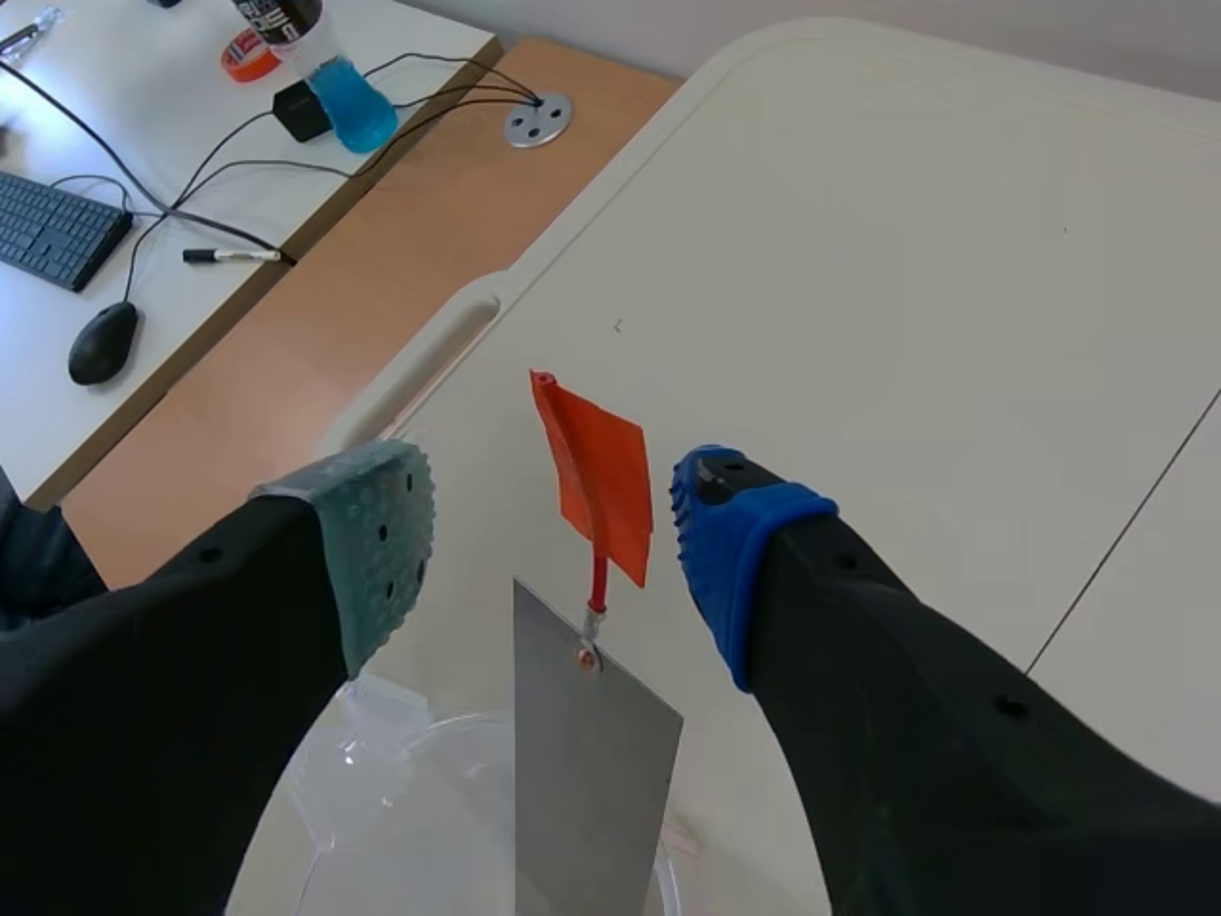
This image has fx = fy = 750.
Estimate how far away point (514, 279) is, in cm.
37.1
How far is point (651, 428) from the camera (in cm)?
31.5
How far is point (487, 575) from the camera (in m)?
0.30
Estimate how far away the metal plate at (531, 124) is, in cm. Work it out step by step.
True size ~ 7.5 cm
Edges: (507, 137), (571, 104)
Size in the image = sqrt((571 - 507)**2 + (137 - 104)**2) = 72 px
Depth = focal length * true size / size in the image = 750 * 7.5 / 72 = 78.1 cm
